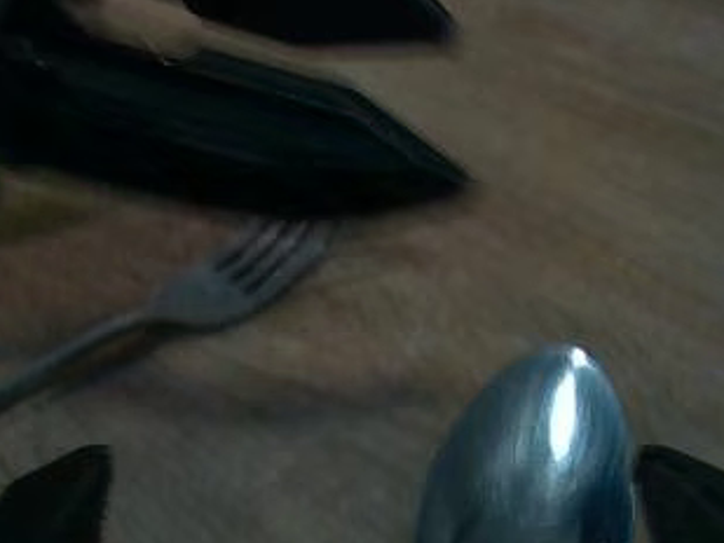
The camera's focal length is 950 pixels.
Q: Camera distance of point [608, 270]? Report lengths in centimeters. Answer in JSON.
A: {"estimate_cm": 26}
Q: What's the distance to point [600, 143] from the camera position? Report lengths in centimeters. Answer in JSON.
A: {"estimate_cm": 31}
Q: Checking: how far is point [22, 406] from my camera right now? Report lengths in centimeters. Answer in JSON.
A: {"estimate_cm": 21}
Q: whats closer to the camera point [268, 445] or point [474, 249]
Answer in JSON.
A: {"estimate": "point [268, 445]"}
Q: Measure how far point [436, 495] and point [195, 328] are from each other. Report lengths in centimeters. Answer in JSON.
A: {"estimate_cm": 11}
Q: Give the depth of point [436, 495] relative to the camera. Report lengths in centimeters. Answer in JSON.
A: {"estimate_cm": 14}
